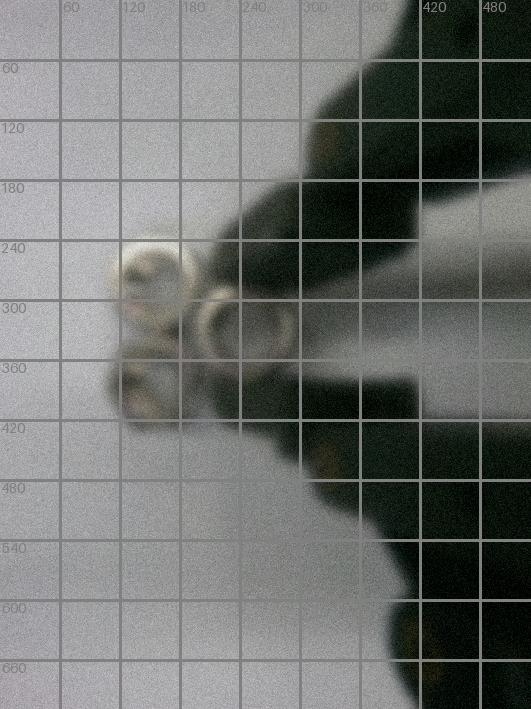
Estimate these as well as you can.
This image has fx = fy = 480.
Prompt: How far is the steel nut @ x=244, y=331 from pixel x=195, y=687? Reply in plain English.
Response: About 9 centimeters.

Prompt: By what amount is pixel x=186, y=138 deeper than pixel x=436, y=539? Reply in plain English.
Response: 7 centimeters.

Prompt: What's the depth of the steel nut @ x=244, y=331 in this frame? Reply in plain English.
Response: About 11 centimeters from the camera.

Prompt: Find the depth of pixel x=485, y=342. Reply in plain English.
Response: Estimated at 11 centimeters.

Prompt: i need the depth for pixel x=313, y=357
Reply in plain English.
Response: Its depth is about 11 centimeters.

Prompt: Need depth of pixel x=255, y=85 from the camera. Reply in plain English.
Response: Roughly 12 centimeters.

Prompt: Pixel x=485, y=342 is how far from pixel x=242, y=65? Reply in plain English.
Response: I get 9 centimeters.

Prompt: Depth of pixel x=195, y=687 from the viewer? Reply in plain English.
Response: I'd say 12 centimeters.

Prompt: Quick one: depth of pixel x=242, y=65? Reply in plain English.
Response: Around 12 centimeters.

